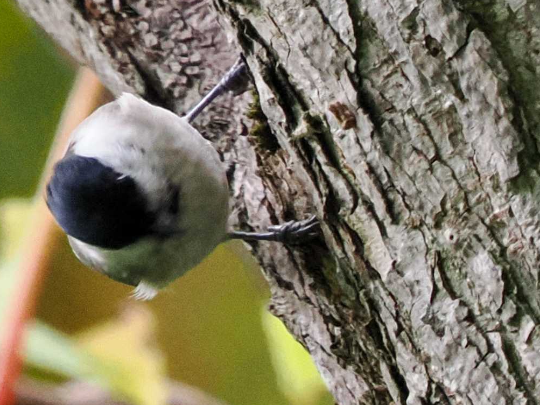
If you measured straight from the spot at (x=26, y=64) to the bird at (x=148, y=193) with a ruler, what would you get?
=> around 26.2 centimetres
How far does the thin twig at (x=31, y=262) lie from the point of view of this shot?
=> around 35.3 centimetres
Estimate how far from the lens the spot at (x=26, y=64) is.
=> around 52.2 centimetres
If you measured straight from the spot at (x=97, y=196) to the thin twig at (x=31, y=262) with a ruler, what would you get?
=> around 9.1 centimetres
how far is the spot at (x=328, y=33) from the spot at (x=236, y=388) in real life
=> around 32.0 centimetres
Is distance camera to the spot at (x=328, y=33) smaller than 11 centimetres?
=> no
